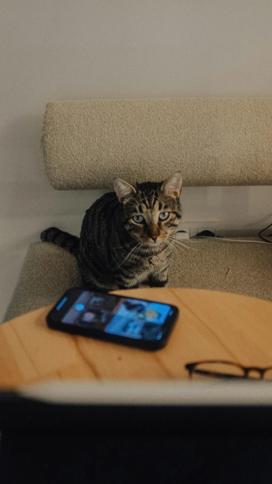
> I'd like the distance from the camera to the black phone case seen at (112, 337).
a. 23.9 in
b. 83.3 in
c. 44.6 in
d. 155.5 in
a. 23.9 in
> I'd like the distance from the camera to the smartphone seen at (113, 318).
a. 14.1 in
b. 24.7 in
b. 24.7 in
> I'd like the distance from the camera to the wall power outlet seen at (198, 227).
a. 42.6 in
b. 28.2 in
a. 42.6 in
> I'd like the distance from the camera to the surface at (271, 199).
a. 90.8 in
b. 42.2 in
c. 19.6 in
b. 42.2 in
